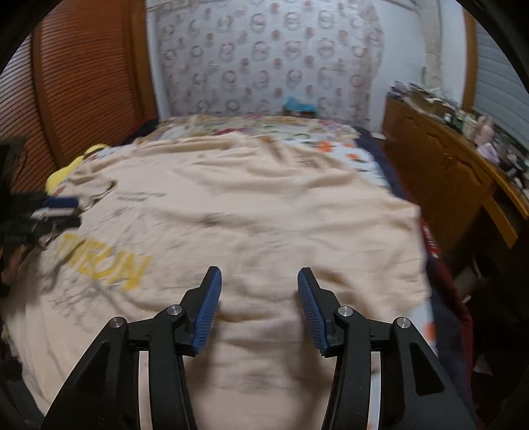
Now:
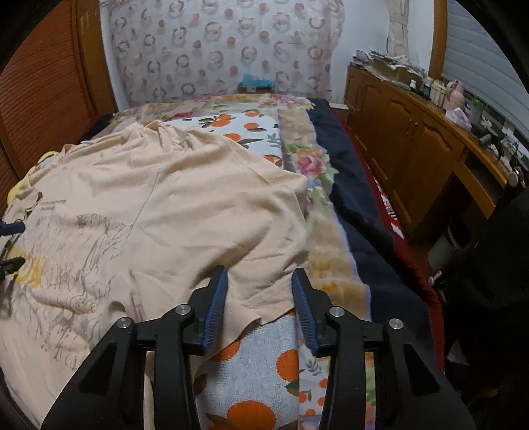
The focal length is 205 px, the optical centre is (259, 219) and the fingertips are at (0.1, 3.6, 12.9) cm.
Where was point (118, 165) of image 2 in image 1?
[232, 169]
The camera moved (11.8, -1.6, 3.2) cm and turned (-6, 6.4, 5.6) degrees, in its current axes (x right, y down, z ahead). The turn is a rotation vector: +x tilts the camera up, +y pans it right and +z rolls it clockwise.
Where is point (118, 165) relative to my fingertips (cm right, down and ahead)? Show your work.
In image 1: (232, 169)
Lens distortion: too large to triangulate
Depth ≈ 21.9 cm
Right of the camera ≈ -18.9 cm
Down from the camera ≈ -7.2 cm
Offset = (right, down, depth) - fingertips = (-18.9, -7.2, 21.9) - (0.1, 3.6, 12.9) = (-19.0, -10.8, 9.0) cm
If I closed now, would that point be between the fingertips? no
